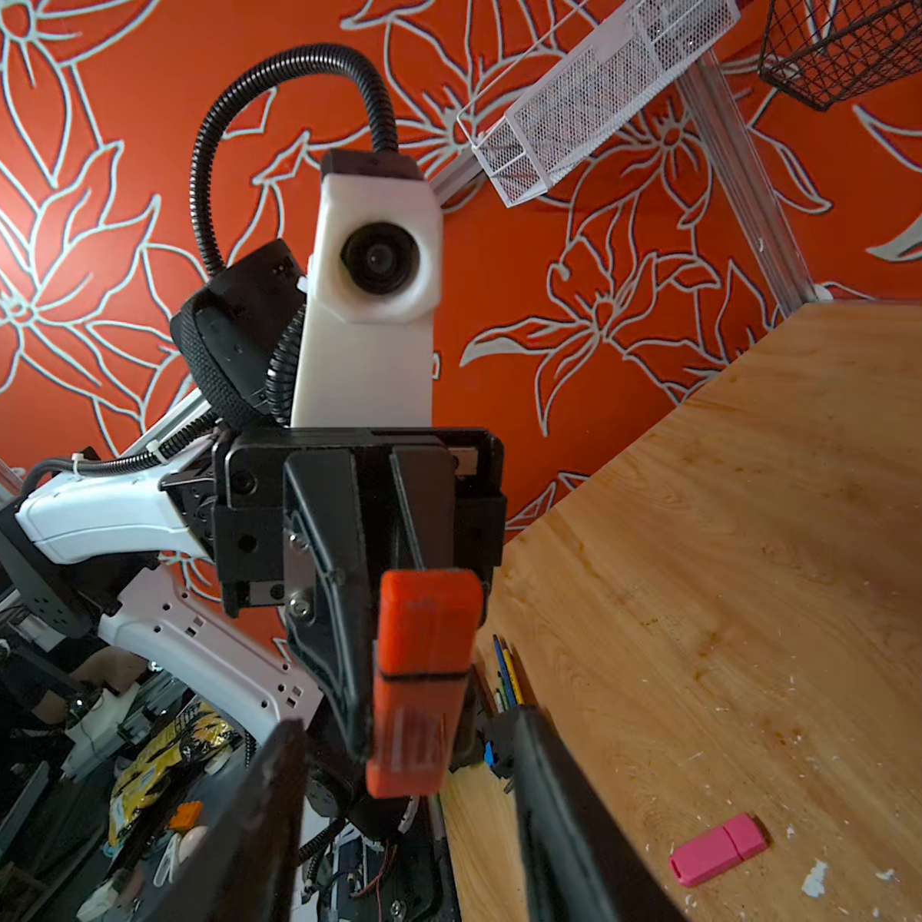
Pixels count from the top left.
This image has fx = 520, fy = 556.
Question: The gripper should point straight at the orange usb drive seen at 430,600. How far must it move in each in-plane direction? [cm] Answer in JSON. Count right and up as positive.
Answer: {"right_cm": 0.3, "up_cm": 0.7}

Question: Along the line the hand is pointing, how far ahead of the fingertips does the orange usb drive seen at 430,600 lie? [cm] Answer in JSON.
Answer: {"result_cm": 2.9}

